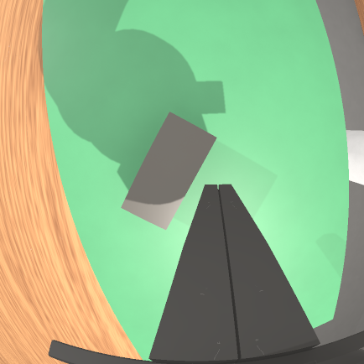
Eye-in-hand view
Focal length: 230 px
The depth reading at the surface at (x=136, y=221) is 0.19 metres.
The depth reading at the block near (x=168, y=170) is 0.15 metres.
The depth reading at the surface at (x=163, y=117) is 0.18 metres.
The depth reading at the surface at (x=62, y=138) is 0.18 metres.
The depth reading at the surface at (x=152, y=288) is 0.21 metres.
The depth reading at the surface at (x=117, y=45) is 0.16 metres.
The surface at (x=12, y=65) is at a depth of 0.16 metres.
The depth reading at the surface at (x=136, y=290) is 0.21 metres.
